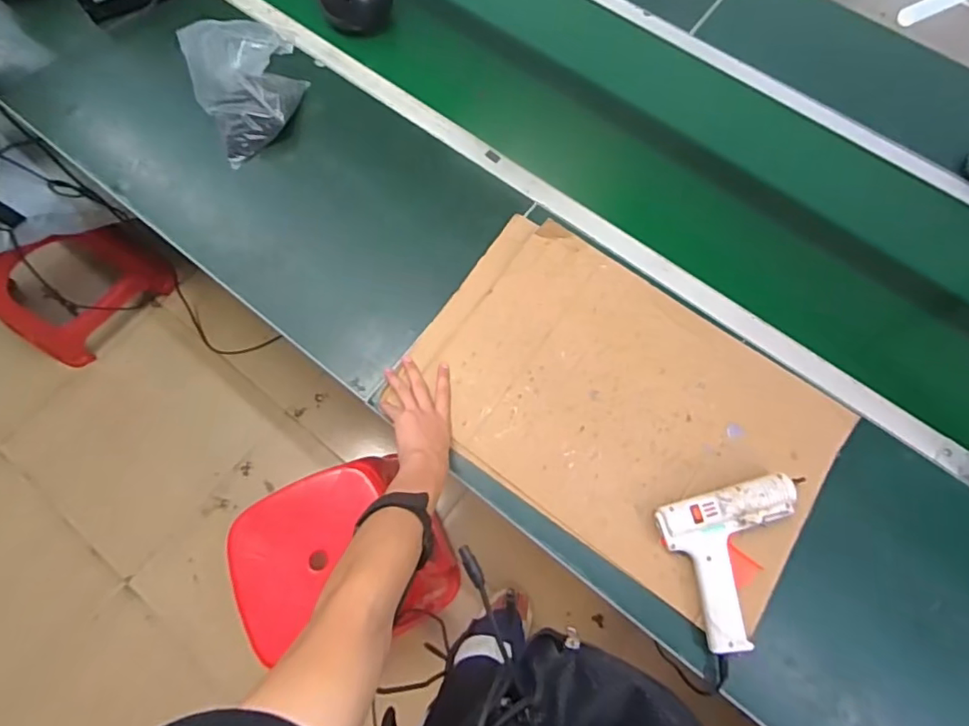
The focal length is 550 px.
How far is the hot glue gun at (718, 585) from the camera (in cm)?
65.8
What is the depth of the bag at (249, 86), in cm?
86.6
